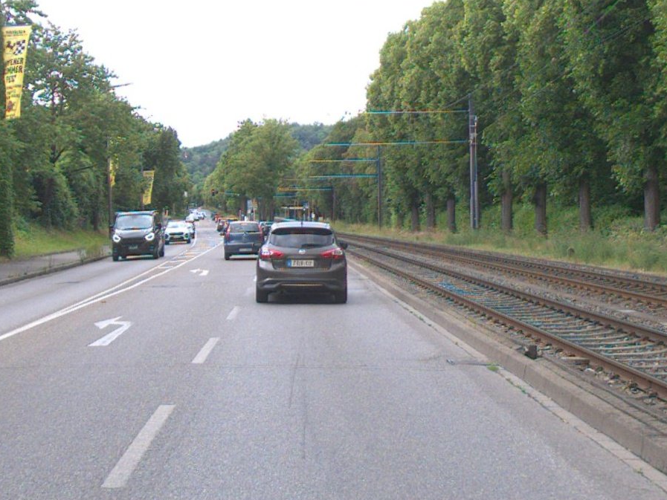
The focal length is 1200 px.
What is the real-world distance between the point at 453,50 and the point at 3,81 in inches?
1146

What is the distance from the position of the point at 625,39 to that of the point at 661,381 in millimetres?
34958

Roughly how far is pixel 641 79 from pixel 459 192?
3302 centimetres

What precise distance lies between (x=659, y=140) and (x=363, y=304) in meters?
21.8

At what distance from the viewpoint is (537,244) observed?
5233 centimetres

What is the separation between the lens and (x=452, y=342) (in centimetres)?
1546

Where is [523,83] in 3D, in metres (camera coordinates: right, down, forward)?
(8.18, -6.87, 51.76)

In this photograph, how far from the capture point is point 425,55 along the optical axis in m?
73.2

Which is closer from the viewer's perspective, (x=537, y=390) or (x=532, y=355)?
(x=537, y=390)

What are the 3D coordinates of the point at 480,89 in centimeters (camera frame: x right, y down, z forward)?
(804, -834, 6541)

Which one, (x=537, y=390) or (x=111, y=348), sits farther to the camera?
(x=111, y=348)

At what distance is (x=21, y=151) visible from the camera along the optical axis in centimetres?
4207

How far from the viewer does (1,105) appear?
4582 centimetres

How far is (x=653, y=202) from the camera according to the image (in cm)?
4265

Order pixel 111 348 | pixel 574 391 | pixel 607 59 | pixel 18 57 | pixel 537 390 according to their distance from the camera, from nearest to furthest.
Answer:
pixel 574 391 < pixel 537 390 < pixel 111 348 < pixel 607 59 < pixel 18 57

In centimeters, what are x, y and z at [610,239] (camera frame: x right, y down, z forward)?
(948, -35, 4130)

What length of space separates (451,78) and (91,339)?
52.6 meters

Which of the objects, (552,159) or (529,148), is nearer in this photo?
(552,159)

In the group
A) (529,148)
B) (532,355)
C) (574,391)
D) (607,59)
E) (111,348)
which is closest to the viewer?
(574,391)

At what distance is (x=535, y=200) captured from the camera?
194 ft

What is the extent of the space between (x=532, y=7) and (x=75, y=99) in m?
31.9

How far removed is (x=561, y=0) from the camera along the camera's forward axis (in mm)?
42851

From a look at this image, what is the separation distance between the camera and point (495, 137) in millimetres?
66501
